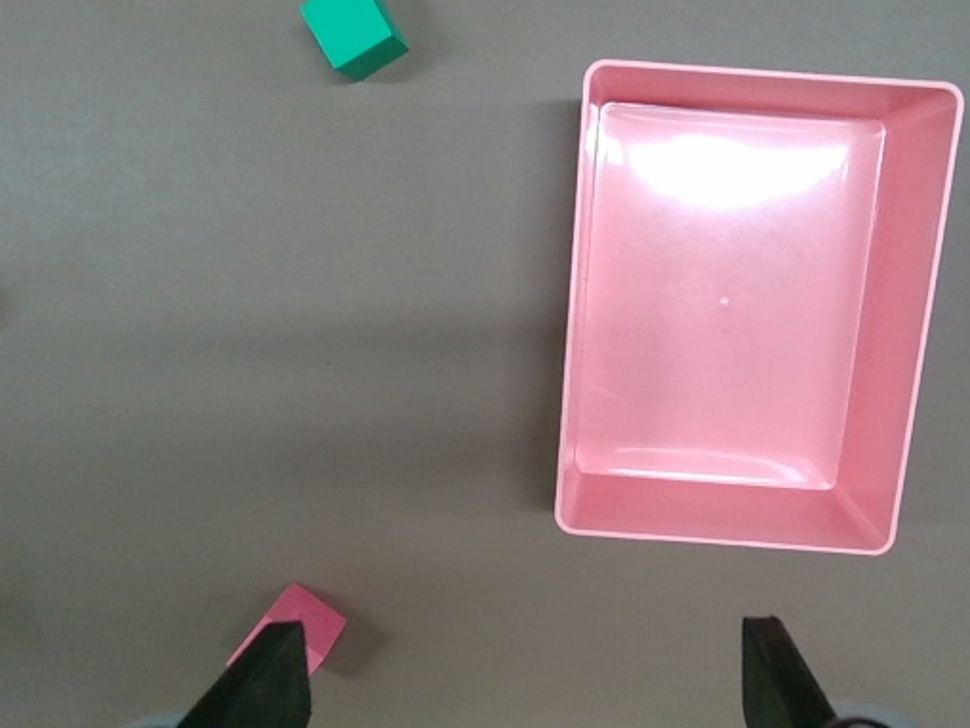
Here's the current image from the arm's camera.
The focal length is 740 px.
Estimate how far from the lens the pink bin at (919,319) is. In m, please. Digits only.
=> 0.503
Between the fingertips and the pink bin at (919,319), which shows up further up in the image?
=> the pink bin at (919,319)
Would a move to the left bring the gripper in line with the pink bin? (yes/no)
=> no
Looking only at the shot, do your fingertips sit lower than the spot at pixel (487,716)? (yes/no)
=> no
